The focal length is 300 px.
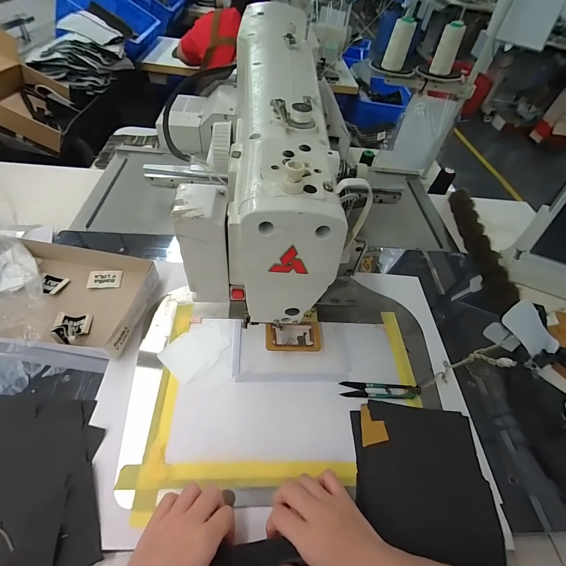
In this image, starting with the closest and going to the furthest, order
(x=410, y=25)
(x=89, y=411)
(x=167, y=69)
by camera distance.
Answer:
(x=89, y=411) < (x=410, y=25) < (x=167, y=69)

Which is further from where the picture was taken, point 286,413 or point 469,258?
point 469,258

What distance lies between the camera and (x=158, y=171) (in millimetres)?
602

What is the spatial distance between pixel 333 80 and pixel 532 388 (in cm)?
172.1

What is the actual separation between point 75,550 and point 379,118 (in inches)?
77.27

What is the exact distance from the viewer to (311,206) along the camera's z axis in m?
0.250

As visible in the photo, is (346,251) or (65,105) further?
(65,105)

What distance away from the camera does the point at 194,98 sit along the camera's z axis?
83.6 cm

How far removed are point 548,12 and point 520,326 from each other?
26.75 inches

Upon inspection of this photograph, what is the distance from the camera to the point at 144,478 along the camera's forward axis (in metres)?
0.327

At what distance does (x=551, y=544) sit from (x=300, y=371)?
349 millimetres

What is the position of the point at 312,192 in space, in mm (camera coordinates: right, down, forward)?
(26, -80, 262)

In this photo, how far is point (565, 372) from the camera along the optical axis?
19.88 inches

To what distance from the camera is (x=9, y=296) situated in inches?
17.03

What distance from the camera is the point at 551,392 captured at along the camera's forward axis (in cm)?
46.8

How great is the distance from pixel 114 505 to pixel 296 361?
26.6cm

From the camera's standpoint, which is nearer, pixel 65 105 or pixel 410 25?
pixel 410 25

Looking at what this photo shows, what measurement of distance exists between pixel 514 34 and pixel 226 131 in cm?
79.2

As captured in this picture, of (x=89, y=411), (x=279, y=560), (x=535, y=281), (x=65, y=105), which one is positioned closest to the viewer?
(x=279, y=560)

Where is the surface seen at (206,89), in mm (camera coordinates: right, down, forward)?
(-220, -553, 848)

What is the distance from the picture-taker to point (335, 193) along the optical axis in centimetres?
27.2

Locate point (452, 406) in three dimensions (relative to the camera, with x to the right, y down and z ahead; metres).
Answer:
(0.240, 0.175, 0.423)

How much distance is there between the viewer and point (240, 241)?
0.269 metres
